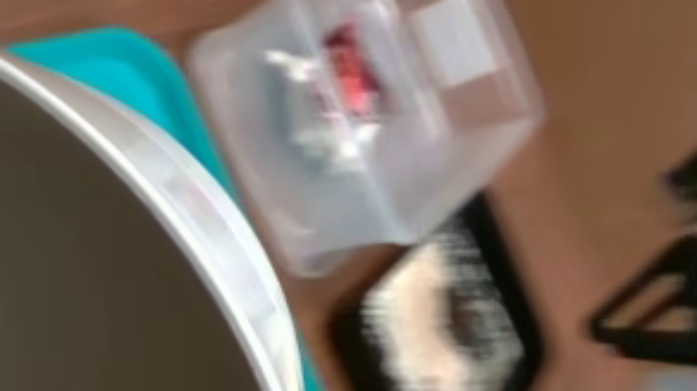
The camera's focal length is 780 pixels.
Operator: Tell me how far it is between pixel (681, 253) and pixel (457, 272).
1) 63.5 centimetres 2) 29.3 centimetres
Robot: 2)
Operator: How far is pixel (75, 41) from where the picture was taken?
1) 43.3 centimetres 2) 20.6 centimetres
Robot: 1)
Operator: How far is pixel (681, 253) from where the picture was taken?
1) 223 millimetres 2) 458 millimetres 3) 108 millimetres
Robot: 2)
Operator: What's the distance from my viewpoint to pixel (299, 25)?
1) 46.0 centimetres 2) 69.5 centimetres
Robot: 1)
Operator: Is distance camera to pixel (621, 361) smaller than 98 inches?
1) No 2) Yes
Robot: 2)
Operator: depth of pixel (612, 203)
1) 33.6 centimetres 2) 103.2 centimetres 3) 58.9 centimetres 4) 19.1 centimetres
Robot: 2)
